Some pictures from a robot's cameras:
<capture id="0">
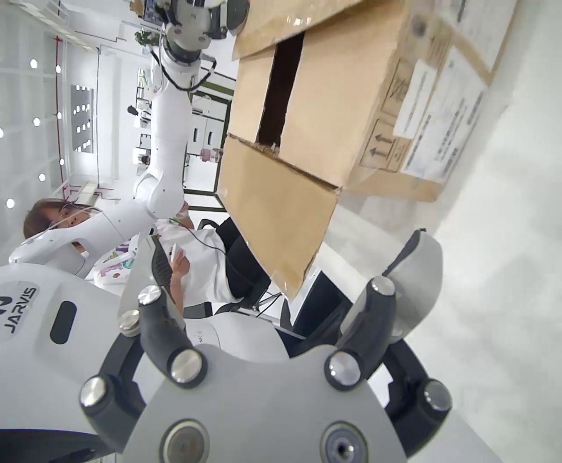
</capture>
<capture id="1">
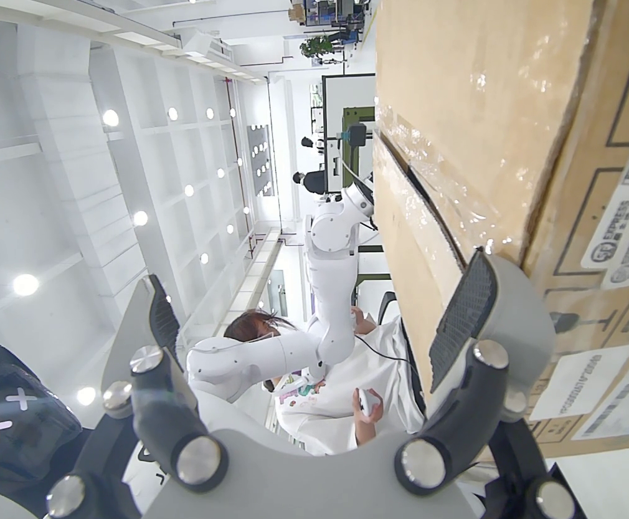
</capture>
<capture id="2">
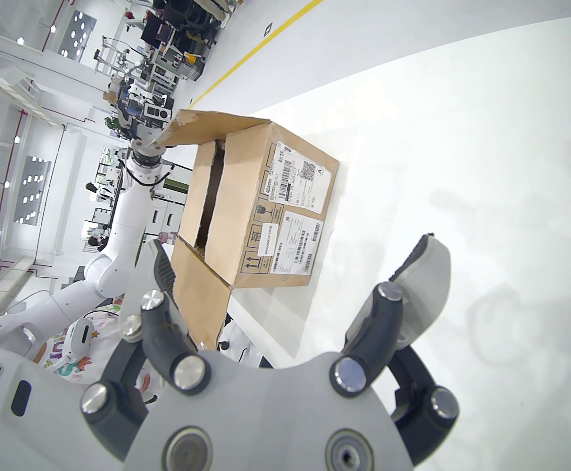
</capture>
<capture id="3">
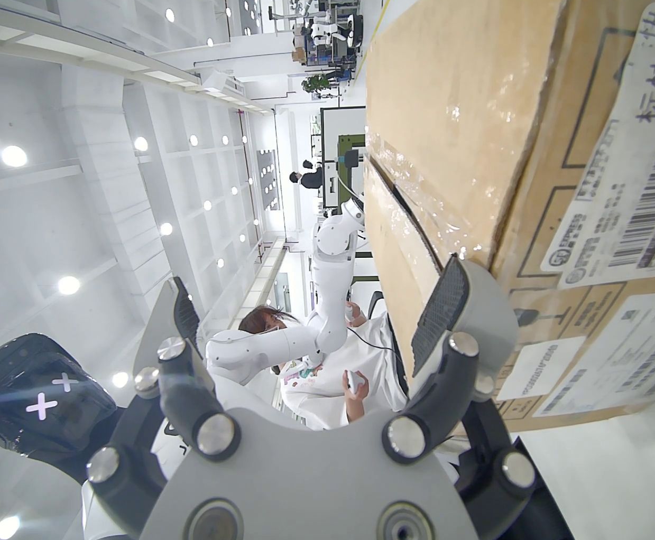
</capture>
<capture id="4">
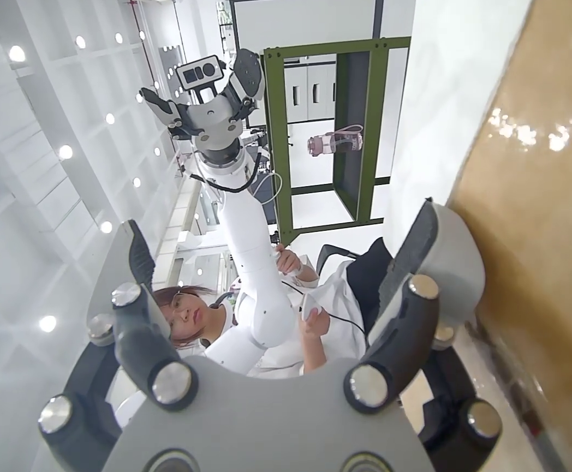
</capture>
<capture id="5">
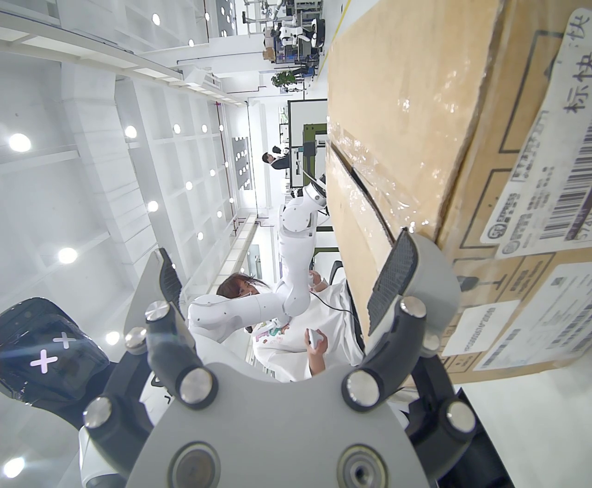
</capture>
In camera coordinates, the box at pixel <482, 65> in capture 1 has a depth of 0.101 m.
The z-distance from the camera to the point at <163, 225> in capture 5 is 5.357 m.
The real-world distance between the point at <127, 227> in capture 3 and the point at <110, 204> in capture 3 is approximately 0.436 m.
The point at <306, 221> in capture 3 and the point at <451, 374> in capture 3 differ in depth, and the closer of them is the point at <451, 374> in capture 3.
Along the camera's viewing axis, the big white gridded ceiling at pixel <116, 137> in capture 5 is 4.223 m out.
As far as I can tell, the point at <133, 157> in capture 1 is 4.951 m from the camera.
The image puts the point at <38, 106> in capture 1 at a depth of 3.593 m.
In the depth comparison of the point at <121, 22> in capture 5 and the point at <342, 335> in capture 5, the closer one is the point at <342, 335> in capture 5.
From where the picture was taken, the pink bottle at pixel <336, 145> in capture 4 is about 0.965 m away.
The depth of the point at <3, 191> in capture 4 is 3.245 m.
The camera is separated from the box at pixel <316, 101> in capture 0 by 0.179 m.
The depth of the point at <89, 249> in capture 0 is 0.462 m.
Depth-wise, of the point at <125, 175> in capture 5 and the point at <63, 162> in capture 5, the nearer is the point at <63, 162> in capture 5.
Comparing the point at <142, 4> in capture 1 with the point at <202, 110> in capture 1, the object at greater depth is the point at <202, 110> in capture 1.
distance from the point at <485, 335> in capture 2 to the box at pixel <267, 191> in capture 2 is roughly 0.297 m
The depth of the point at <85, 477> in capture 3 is 0.377 m.
